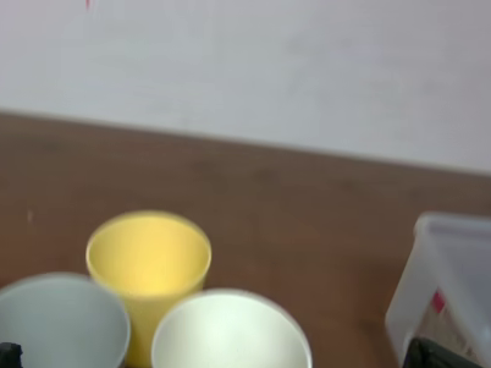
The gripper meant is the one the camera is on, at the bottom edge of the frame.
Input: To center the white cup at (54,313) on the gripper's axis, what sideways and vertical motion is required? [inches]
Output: 3.4 inches left; 2.9 inches down.
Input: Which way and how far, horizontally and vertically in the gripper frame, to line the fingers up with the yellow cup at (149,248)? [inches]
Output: 1.6 inches left; 2.8 inches down.
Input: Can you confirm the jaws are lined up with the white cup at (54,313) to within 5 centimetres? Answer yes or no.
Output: No.
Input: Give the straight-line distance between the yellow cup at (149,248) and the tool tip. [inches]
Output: 7.6 inches.
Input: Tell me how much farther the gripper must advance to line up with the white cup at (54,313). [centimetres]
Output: 10.8 centimetres.
